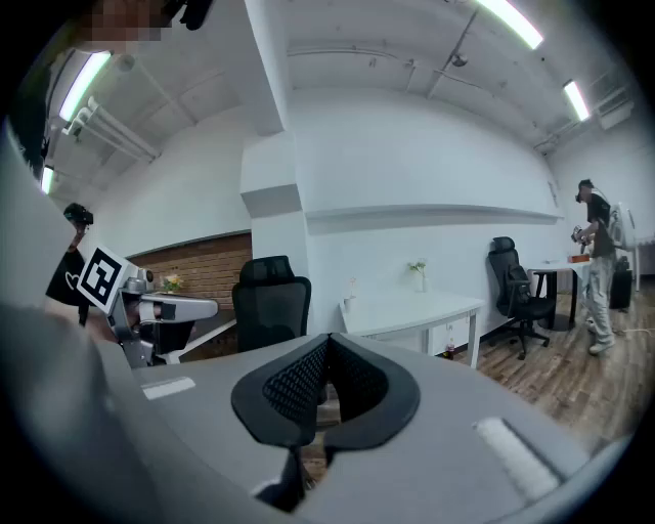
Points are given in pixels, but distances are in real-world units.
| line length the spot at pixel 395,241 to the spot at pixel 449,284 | 0.68 m. |
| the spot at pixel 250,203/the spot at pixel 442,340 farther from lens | The spot at pixel 442,340. |
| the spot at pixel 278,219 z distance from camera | 1.09 m. |
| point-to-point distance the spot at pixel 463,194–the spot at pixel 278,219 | 1.69 m. |
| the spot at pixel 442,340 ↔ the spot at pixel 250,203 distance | 2.04 m. |
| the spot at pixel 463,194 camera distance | 1.14 m. |
